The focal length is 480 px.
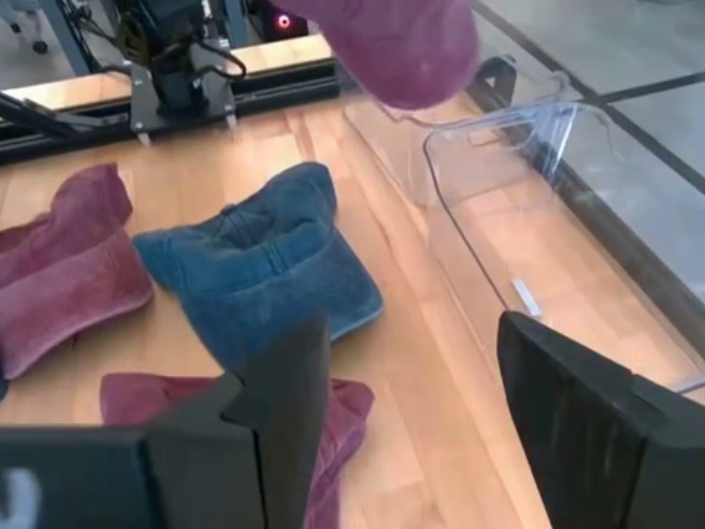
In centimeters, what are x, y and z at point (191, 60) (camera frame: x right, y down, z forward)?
(-19.2, -24.3, 57.3)

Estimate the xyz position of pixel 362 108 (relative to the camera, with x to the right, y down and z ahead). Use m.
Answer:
(0.012, -0.191, 0.583)

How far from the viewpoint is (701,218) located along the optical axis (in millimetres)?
1638

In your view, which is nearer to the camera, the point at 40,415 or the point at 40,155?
the point at 40,415

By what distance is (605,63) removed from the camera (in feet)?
7.584

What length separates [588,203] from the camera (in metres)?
0.474

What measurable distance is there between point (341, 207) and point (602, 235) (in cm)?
26.0

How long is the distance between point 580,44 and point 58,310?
2.767 metres

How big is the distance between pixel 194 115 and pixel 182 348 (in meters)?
0.323

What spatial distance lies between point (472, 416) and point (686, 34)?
3.023 m

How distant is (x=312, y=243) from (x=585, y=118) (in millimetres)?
286

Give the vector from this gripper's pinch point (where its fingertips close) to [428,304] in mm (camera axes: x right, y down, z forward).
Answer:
(53, 17, 309)

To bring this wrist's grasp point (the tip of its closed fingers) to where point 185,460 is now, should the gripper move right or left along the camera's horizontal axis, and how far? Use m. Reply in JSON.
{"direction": "left", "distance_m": 0.029}

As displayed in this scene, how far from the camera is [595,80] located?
7.268 feet

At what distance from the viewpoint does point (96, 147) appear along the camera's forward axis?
0.597m

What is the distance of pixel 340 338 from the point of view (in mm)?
400

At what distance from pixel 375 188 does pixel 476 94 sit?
21.3cm

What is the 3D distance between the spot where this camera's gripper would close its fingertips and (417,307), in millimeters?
311

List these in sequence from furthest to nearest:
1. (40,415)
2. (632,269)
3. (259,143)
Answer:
(259,143)
(632,269)
(40,415)

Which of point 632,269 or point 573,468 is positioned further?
point 632,269

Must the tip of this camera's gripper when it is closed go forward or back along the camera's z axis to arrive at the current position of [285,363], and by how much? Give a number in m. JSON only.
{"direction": "back", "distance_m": 0.030}

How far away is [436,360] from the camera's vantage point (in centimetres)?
38.2

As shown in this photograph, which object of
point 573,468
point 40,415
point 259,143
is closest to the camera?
point 573,468

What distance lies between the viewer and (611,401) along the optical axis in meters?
0.064

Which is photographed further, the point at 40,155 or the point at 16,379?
the point at 40,155

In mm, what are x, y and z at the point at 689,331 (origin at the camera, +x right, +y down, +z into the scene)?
(276, 55, 381)

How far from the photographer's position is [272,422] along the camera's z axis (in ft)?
0.229
